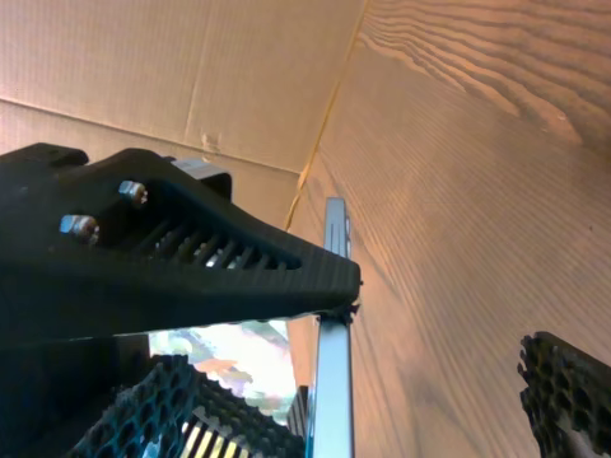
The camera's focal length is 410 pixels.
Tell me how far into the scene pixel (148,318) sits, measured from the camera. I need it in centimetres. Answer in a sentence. The estimated depth of pixel (148,318) from the camera is 8.3 centimetres.
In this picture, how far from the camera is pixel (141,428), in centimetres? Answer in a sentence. Pixel (141,428) has a depth from the camera of 7.3 centimetres.
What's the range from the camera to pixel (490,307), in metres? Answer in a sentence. The camera is separated from pixel (490,307) by 0.257 metres.
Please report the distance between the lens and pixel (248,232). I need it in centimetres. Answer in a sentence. From where the picture was taken, pixel (248,232) is about 10.5 centimetres away.
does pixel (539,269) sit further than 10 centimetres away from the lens Yes.
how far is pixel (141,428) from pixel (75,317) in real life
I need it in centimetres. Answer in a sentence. Going straight from pixel (75,317) to pixel (141,428) covers 2.4 centimetres.
